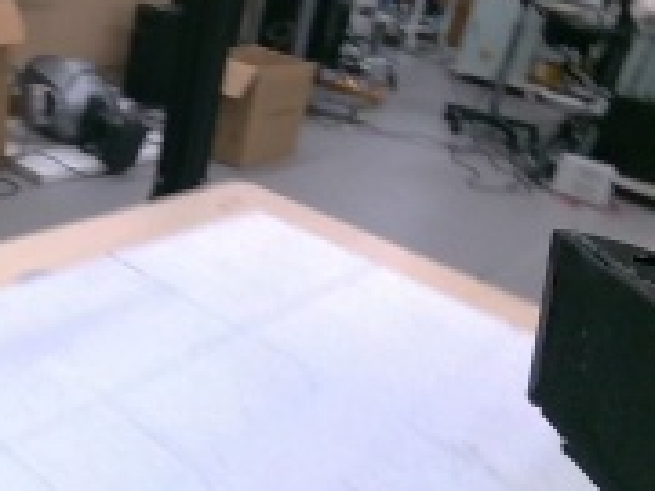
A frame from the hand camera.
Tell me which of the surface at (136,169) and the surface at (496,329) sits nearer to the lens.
the surface at (496,329)
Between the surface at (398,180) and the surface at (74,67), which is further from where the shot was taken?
the surface at (398,180)
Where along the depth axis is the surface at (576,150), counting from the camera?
approx. 3.92 metres
